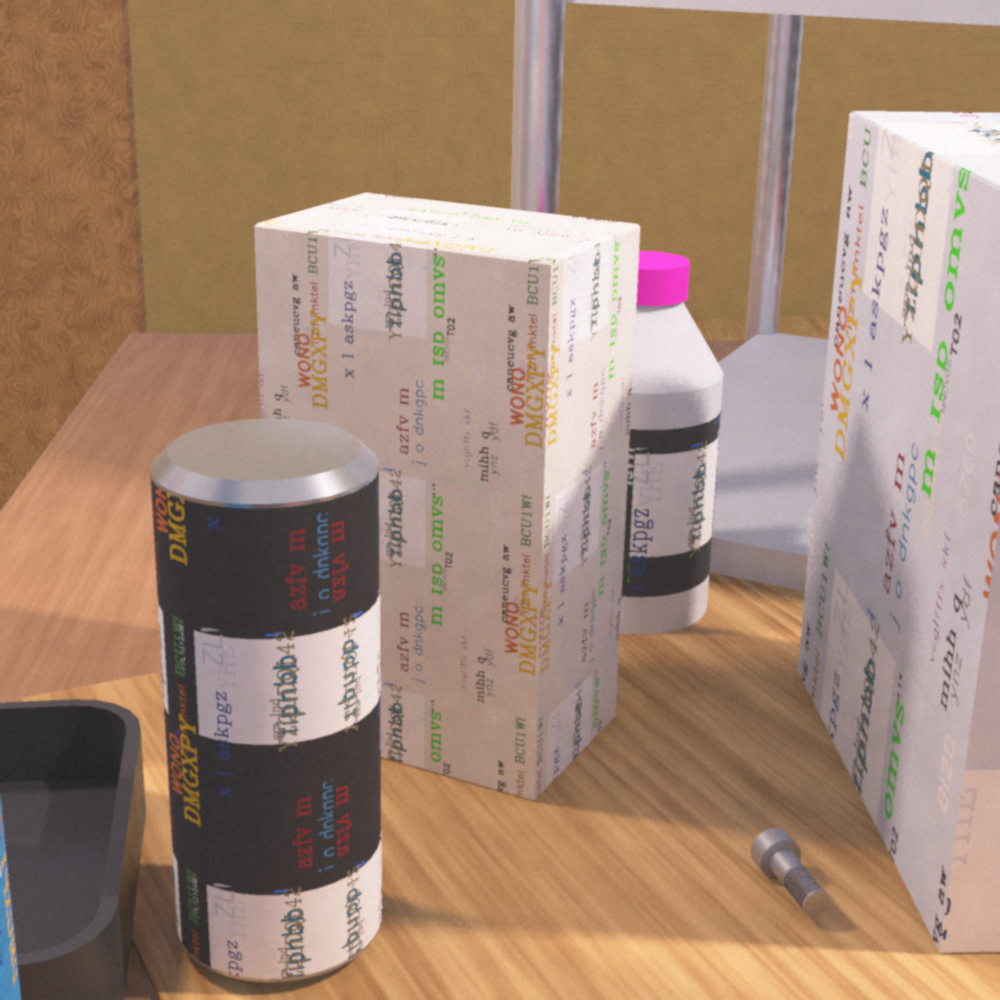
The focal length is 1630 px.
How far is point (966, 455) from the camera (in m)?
0.404
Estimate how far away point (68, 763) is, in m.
0.491
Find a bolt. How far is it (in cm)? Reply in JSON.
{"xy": [788, 869], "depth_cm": 44.4}
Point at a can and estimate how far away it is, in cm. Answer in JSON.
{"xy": [271, 694], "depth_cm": 37.5}
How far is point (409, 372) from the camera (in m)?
0.465
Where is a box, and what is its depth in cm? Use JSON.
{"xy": [472, 458], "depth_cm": 46.4}
